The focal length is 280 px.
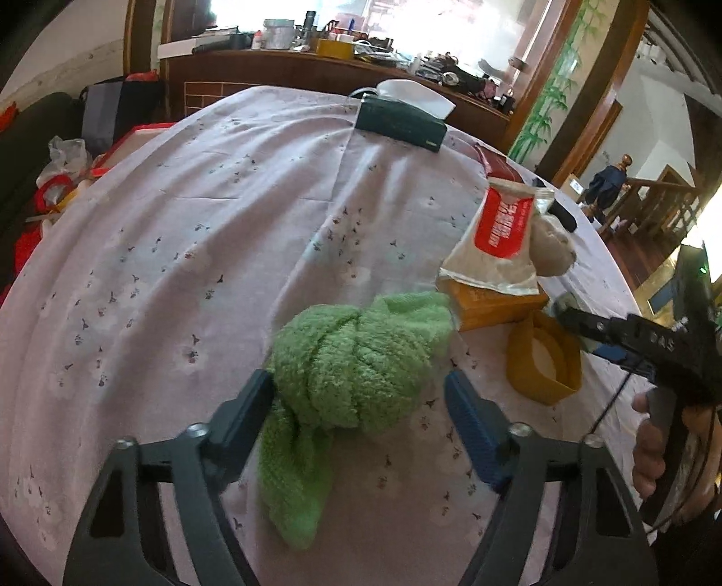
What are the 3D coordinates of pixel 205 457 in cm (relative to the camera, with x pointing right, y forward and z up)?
(-4.3, 6.0, -4.5)

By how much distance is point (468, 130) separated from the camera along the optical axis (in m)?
0.668

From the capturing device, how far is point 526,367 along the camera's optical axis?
0.169 meters

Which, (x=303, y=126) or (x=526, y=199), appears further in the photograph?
(x=303, y=126)

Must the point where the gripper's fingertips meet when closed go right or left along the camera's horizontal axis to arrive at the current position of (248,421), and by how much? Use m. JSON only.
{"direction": "left", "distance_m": 0.037}

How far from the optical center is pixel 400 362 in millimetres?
115

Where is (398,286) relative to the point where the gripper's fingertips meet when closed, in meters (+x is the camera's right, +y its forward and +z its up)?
(0.030, 0.080, 0.045)

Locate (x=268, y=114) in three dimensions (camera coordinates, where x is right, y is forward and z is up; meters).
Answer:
(-0.150, 0.366, 0.307)

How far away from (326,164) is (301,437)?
28.4 cm

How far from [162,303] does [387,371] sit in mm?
148

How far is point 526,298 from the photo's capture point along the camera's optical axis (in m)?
0.203

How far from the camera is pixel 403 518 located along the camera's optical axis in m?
0.115

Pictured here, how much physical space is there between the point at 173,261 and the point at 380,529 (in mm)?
220

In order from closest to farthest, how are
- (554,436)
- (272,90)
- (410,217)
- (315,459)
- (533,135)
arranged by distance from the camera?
1. (315,459)
2. (554,436)
3. (410,217)
4. (272,90)
5. (533,135)

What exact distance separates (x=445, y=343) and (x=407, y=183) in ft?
0.743

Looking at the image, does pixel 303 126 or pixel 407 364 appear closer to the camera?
pixel 407 364

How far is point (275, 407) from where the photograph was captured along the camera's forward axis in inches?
4.39

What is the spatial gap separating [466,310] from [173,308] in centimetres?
19.9

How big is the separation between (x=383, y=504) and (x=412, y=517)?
1.9cm

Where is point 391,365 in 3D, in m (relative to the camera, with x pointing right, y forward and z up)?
(0.013, 0.112, -0.027)

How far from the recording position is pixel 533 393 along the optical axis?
17.3cm

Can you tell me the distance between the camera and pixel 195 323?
0.497 feet

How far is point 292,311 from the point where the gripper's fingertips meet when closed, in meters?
0.065

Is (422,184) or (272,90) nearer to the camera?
(422,184)

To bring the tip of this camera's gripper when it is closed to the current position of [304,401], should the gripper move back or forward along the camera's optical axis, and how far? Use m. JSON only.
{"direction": "back", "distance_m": 0.027}

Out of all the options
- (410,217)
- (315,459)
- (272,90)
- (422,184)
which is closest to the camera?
(315,459)

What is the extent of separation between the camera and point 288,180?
0.255 m
